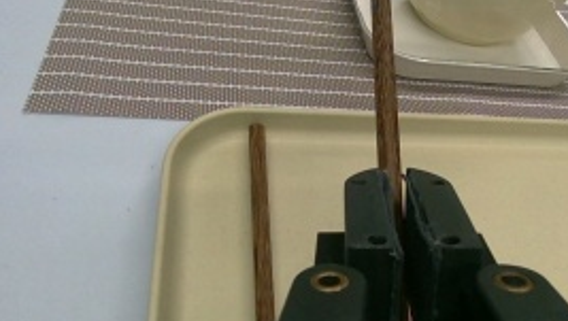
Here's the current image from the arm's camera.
**Question:** In three-dimensional space, how far apart are the point at (220, 215) and the point at (128, 37)?
**Answer:** About 122 mm apart.

**Question:** Give the pixel coordinates of a square plate.
**Answer:** (490, 60)

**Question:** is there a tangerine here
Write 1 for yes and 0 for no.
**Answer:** 0

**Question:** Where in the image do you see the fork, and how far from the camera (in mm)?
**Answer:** I don't see any fork in this image.

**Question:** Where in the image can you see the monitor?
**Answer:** I can't see the monitor here.

**Question:** For this image, is the striped placemat at (192, 45) less than 120 mm away from the camera? Write 1 for yes and 0 for no.
**Answer:** 0

